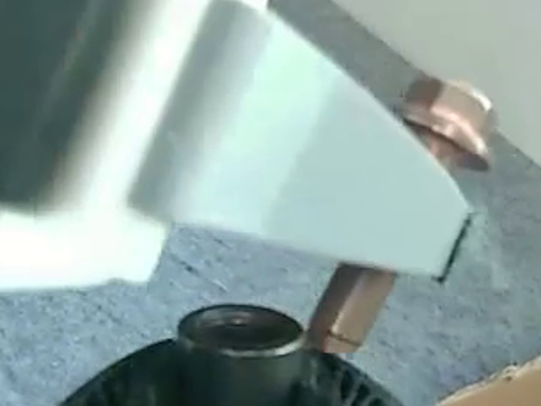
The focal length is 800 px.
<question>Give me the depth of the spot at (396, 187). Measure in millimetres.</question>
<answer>116</answer>
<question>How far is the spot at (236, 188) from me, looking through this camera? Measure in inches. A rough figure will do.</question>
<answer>4</answer>
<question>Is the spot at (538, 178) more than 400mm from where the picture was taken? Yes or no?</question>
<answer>yes</answer>
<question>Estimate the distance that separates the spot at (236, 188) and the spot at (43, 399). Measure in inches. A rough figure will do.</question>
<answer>8</answer>
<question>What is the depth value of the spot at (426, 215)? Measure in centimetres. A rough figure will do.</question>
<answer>12</answer>
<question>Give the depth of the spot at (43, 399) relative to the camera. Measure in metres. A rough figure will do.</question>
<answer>0.27</answer>
